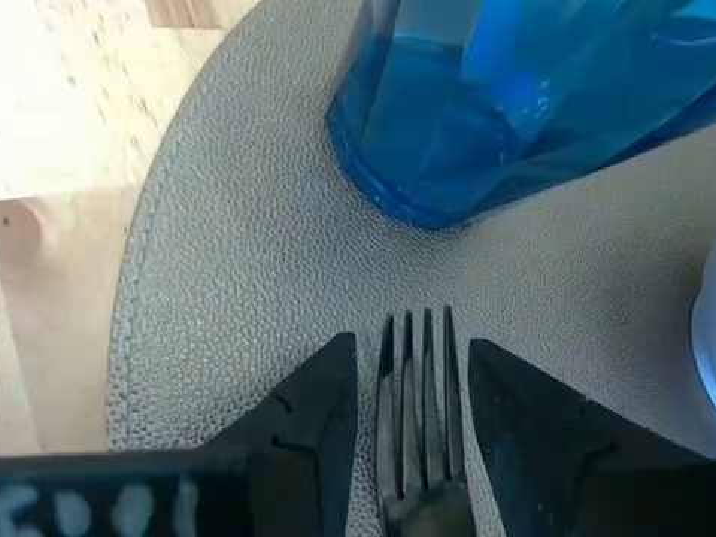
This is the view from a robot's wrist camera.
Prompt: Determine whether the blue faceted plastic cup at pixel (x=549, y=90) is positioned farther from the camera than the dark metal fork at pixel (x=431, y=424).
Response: no

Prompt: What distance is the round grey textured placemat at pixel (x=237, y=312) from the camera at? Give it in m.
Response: 0.117 metres

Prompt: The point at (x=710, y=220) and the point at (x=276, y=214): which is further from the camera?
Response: the point at (x=710, y=220)

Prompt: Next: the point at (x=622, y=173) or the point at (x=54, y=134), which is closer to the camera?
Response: the point at (x=54, y=134)

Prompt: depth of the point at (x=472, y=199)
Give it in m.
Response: 0.126 metres

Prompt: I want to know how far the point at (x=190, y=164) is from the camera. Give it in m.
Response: 0.124 metres

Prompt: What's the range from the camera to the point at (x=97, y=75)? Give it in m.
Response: 0.122 metres

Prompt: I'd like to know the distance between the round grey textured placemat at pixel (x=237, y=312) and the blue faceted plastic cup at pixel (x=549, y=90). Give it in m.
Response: 0.083 metres

